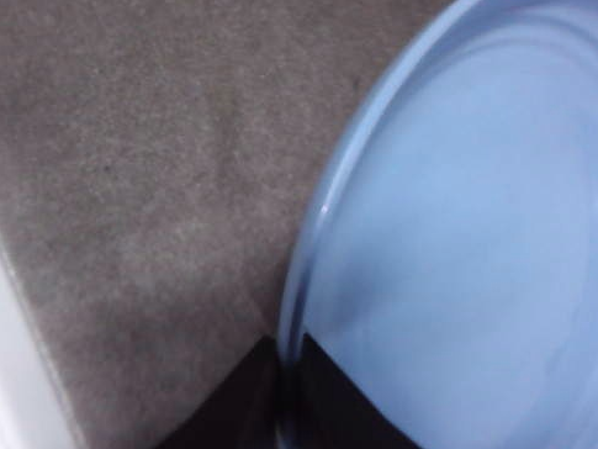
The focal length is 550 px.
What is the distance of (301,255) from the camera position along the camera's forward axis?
0.105 meters

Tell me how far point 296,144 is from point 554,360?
0.388 ft

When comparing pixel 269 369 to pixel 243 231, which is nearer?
pixel 269 369

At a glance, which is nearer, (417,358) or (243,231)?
(417,358)

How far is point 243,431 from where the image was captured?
0.082m

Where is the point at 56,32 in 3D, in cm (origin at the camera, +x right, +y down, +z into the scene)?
(-8.2, -6.5, 18.5)

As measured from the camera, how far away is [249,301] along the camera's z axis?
0.640 feet

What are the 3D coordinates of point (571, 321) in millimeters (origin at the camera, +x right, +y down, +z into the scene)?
(92, 33, 192)

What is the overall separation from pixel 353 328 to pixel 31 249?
103mm

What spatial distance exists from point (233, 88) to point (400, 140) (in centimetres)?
9.7

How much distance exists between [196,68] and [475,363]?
0.454 feet

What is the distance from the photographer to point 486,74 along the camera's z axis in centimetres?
13.9

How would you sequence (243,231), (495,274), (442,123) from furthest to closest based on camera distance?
1. (243,231)
2. (495,274)
3. (442,123)

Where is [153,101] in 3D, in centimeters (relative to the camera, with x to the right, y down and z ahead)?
(-5.1, -4.3, 19.5)

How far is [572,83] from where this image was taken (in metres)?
0.159

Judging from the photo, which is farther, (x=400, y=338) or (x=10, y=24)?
(x=10, y=24)

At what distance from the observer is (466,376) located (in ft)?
0.545

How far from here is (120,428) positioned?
0.561 feet

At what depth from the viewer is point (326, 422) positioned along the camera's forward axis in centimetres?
8.4

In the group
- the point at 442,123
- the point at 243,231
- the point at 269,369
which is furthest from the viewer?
the point at 243,231

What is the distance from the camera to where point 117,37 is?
0.194 m

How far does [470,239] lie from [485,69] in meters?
0.046

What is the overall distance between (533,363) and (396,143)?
99 millimetres
